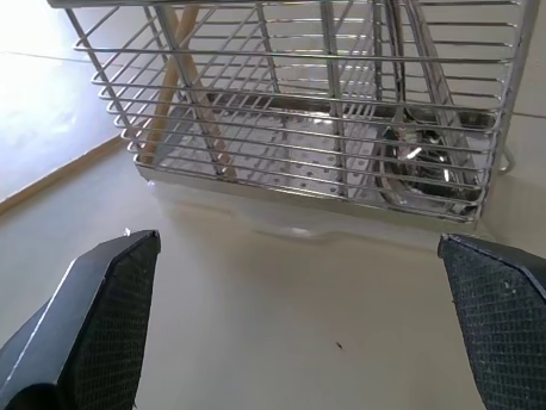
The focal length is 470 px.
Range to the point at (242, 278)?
It's roughly 247 mm from the lens.
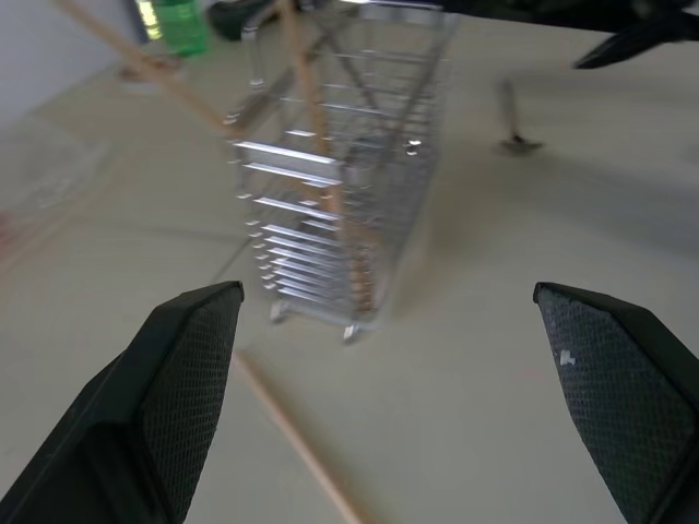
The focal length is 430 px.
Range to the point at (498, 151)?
It's roughly 420 mm from the lens.
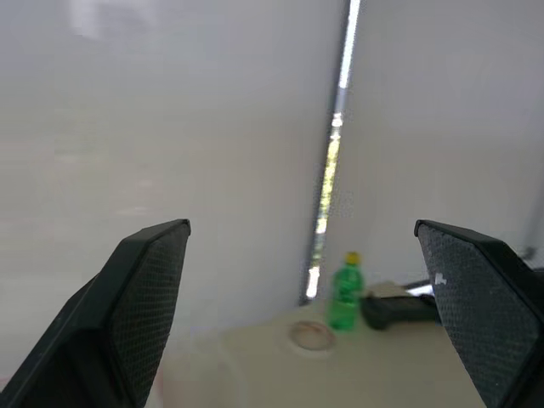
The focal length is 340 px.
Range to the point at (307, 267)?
It's roughly 874 mm from the lens.
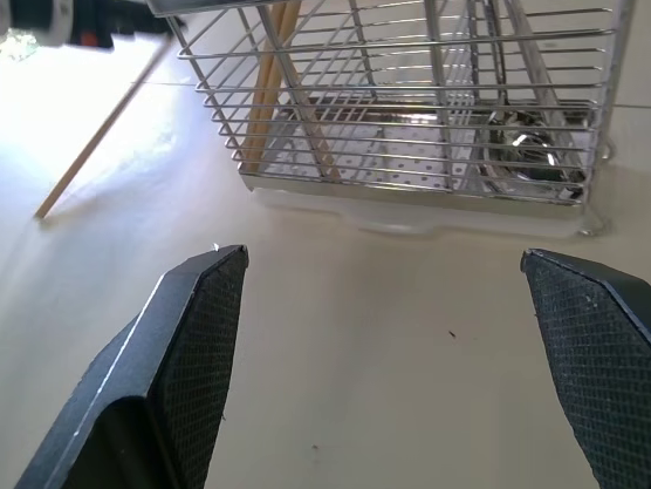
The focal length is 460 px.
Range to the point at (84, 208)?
It's roughly 373 mm from the lens.
